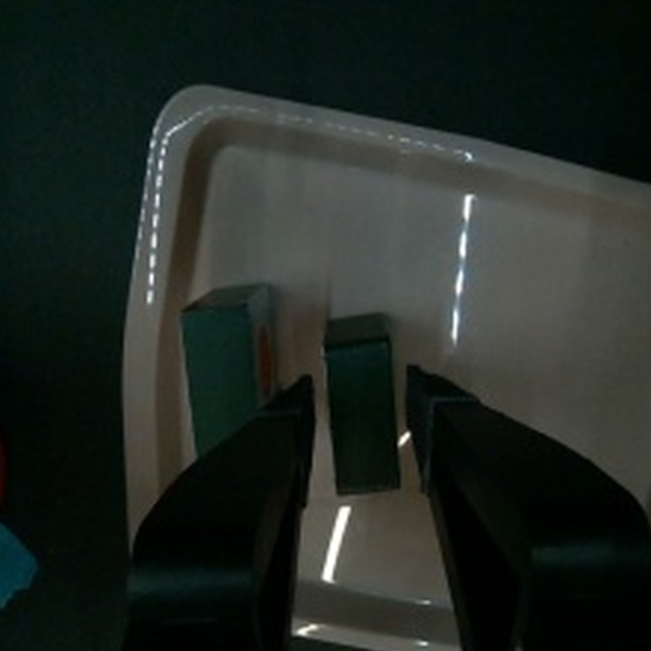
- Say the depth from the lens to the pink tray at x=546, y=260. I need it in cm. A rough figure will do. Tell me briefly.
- 17 cm.
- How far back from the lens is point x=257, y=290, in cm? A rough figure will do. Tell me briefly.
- The camera is 16 cm from point x=257, y=290.
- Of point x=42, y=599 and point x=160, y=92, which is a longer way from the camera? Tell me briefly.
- Point x=42, y=599 lies farther out.
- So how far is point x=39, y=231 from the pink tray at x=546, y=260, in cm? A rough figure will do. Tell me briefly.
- It comes to 19 cm.
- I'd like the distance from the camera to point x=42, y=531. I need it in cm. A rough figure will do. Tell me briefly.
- Roughly 20 cm from the viewpoint.
